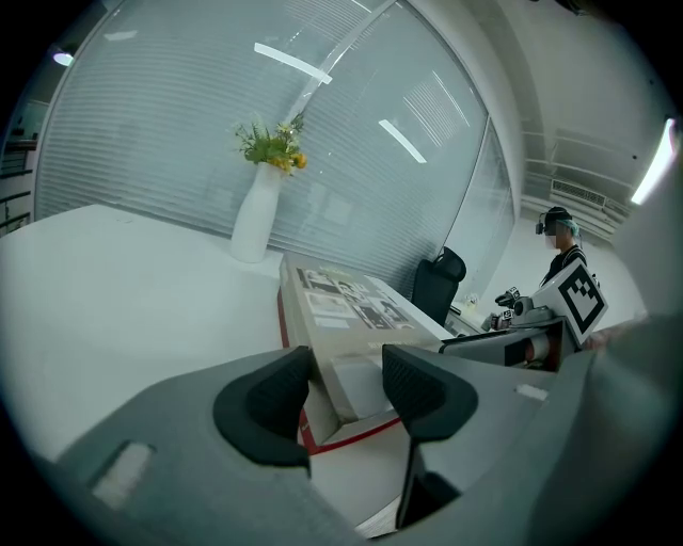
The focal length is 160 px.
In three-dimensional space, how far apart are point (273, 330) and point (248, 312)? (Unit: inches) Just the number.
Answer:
2
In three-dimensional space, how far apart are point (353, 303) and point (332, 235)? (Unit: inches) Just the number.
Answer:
20
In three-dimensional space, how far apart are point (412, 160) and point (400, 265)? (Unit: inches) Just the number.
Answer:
22
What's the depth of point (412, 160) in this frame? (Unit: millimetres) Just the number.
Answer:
641
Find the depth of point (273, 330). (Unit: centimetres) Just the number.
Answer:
23
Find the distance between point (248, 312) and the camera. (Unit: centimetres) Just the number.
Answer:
23
